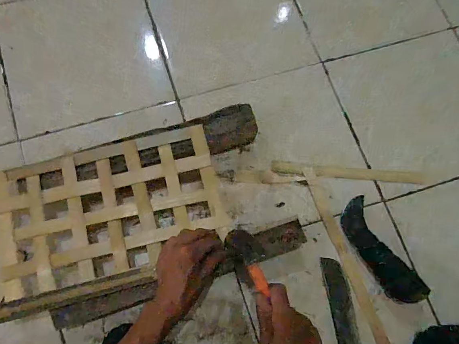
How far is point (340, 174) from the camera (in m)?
0.58
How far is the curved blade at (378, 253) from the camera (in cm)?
54.0
